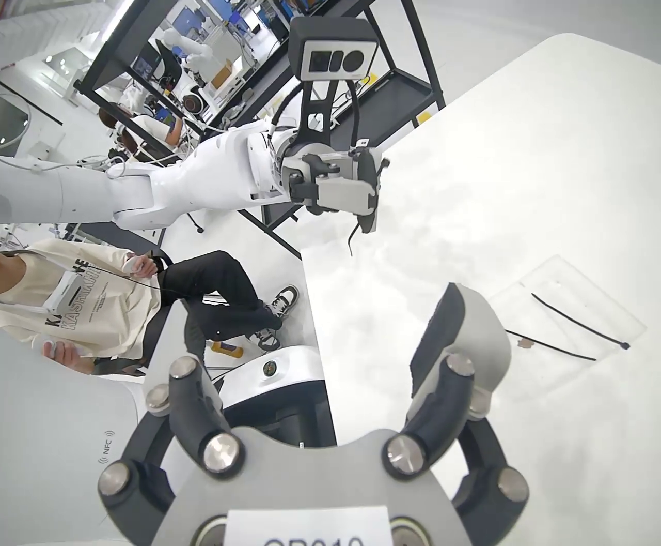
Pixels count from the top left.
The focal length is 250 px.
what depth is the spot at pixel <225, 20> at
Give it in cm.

The spot at pixel <225, 20> sits about 299.0 cm away.

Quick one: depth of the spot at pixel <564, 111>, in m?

It's about 0.317 m away.

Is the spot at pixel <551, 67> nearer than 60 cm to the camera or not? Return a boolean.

True

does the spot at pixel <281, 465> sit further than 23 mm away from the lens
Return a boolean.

True

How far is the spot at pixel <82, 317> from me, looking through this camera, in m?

About 0.809 m.

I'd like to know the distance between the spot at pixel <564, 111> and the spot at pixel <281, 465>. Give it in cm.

Best guess: 50.5 cm.

